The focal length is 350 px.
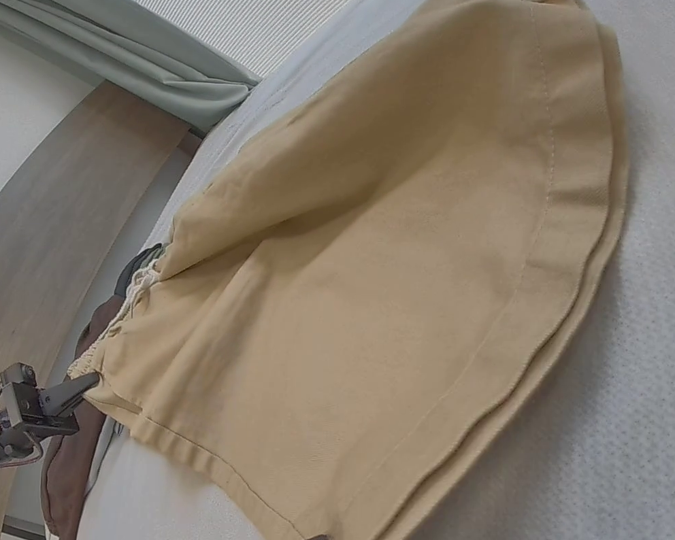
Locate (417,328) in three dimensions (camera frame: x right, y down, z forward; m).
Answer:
(0.028, 0.020, 0.119)

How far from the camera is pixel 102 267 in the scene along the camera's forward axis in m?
0.94

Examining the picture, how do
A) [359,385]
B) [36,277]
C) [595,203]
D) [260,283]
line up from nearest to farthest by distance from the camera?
[595,203] → [359,385] → [260,283] → [36,277]

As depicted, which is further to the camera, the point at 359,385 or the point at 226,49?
the point at 226,49

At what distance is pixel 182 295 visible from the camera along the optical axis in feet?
0.88

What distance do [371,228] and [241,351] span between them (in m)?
0.10

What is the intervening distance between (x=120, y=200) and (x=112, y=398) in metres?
1.01

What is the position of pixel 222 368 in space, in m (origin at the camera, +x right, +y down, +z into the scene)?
(-0.064, 0.053, 0.185)

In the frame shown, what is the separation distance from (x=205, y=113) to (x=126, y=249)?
0.55 metres

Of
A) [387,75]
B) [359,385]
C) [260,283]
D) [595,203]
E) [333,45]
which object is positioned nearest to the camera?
[595,203]

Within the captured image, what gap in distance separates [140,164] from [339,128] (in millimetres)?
1229

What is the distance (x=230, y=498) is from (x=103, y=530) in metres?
0.24

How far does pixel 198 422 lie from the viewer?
0.17m

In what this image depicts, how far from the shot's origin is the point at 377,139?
16.6 centimetres

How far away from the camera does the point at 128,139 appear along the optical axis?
3.745 feet

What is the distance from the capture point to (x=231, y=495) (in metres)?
0.13

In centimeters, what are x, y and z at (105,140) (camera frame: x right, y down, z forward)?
(-77.8, -47.9, 108.3)

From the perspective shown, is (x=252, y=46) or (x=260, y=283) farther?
(x=252, y=46)

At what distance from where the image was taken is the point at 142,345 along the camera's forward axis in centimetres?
25.7

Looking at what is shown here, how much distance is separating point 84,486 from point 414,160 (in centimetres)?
49.9

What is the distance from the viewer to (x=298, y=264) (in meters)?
0.20

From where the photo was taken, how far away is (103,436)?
1.149 ft

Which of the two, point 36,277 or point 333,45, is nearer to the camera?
point 333,45
